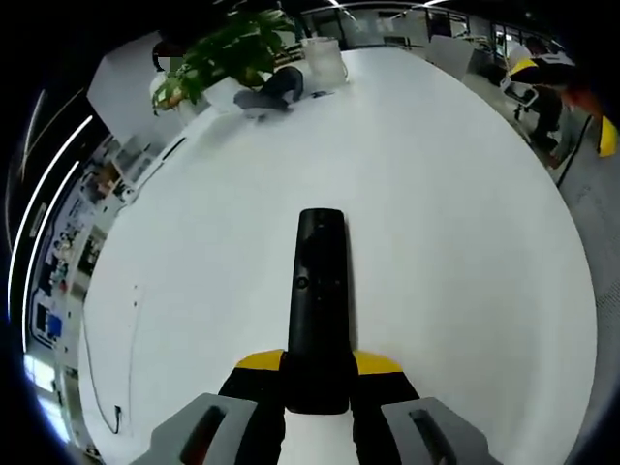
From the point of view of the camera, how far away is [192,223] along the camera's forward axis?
0.253 metres

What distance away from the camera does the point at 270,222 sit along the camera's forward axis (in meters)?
0.207

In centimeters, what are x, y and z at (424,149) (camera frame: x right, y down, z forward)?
(12.6, -12.0, 20.4)

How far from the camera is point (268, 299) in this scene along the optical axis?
6.54 inches

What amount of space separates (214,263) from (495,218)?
29.3 centimetres

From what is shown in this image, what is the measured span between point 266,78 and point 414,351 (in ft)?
1.861

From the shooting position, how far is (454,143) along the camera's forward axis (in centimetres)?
19.8

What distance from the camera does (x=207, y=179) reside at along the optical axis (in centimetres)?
30.2

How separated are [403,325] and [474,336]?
5.8 centimetres

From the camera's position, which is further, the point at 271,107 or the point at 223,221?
the point at 271,107

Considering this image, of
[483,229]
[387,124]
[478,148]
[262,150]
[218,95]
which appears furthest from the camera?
[218,95]

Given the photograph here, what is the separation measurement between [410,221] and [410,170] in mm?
67

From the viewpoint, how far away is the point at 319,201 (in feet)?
0.665

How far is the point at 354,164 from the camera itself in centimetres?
21.8

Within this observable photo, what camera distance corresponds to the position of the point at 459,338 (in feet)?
0.365

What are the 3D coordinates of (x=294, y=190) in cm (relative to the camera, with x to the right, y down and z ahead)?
(-2.9, -6.5, 22.1)

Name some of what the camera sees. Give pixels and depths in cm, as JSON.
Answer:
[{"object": "white table", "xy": [465, 241], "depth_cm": 14.2}, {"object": "black remote", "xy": [319, 291], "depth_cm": 12.8}]

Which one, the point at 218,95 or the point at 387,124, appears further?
the point at 218,95
